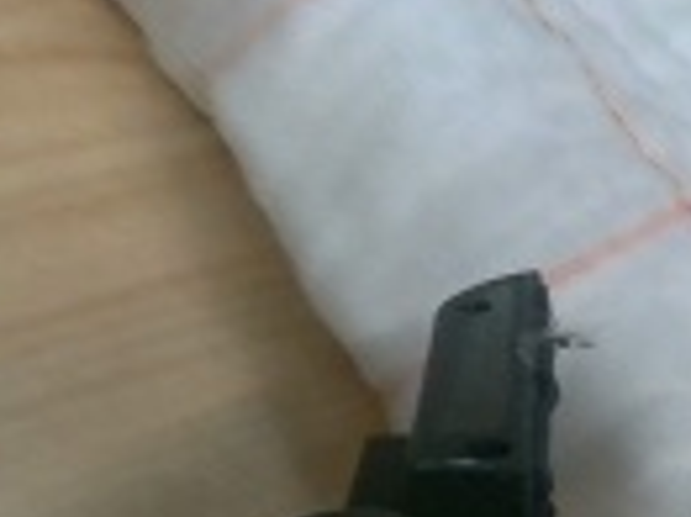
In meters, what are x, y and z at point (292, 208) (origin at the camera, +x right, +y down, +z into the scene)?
(-0.005, -0.005, 0.131)

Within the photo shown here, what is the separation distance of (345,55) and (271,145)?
1.3cm

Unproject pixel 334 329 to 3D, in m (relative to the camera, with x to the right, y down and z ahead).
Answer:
(-0.001, 0.008, 0.130)

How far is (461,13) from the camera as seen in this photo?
0.447ft

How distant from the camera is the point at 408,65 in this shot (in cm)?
13.0

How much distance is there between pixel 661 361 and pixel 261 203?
0.172 ft

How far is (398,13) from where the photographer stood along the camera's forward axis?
13.3cm

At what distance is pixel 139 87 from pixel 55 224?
0.076 feet

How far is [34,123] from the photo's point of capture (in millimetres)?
149

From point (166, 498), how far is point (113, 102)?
0.177 ft

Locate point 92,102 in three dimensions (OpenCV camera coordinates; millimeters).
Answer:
(-31, -19, 153)

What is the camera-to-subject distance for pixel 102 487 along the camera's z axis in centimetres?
12.5

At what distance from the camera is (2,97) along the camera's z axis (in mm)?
151

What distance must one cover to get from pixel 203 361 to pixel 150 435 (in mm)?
11

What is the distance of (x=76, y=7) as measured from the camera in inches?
6.32

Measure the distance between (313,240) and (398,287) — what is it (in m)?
0.012

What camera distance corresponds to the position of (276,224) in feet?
0.442

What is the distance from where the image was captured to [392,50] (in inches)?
5.13
